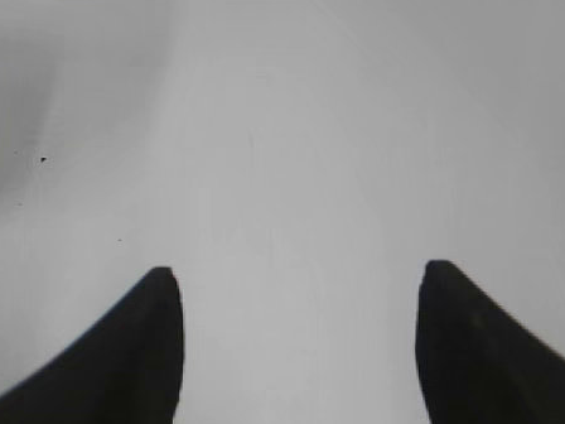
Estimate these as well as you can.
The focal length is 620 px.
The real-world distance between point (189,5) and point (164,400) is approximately 48.6 cm.
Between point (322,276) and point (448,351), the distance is 29.6 cm.
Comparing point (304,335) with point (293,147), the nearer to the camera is point (304,335).
